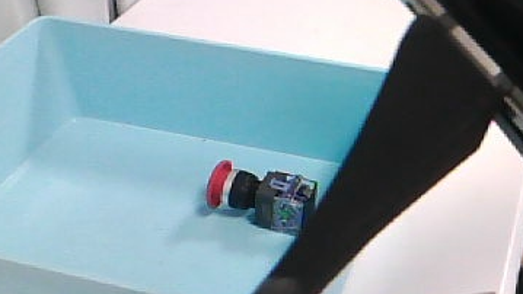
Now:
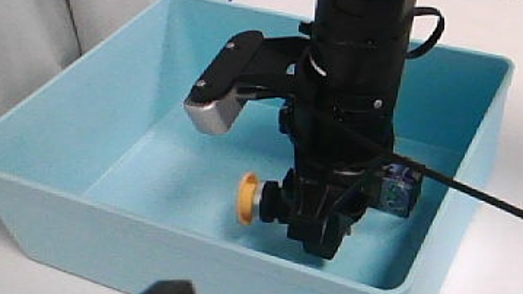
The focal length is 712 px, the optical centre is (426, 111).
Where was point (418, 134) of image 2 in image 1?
[308, 151]
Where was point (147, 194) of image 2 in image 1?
[23, 230]
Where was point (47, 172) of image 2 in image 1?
out of view
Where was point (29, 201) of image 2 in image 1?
out of view
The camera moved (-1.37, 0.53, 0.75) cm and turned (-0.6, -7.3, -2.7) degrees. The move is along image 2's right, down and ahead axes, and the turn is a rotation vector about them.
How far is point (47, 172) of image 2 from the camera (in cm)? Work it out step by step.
In image 1: out of view, so can't triangulate
Depth ≈ 49.6 cm
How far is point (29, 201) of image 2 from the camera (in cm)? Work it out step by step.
In image 1: out of view, so can't triangulate
Depth ≈ 43.1 cm
